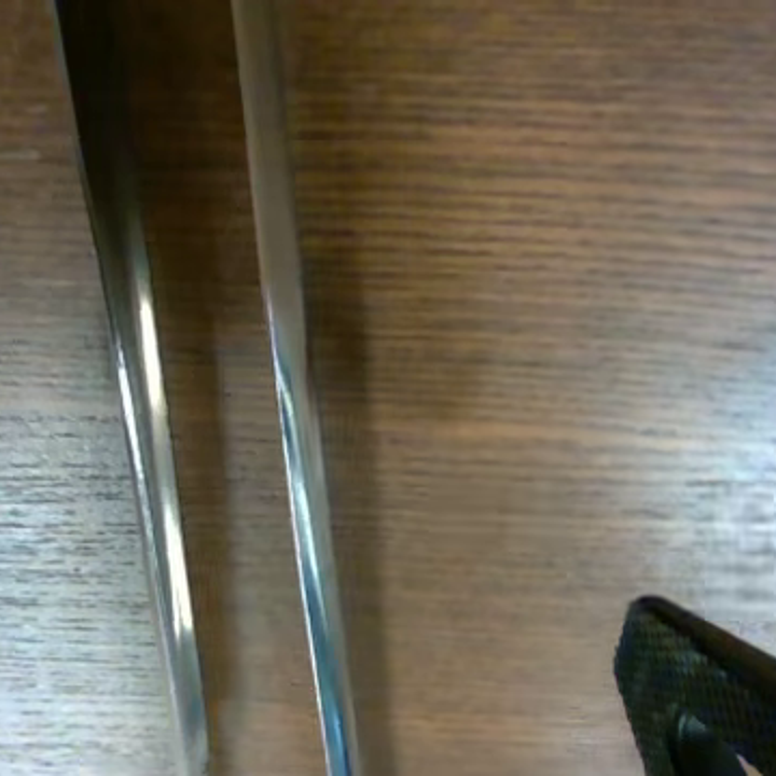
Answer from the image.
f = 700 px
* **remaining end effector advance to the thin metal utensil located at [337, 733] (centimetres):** 3.1
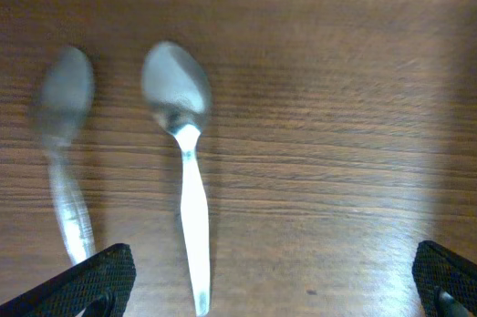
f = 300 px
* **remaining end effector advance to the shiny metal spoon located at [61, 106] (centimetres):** 4.8
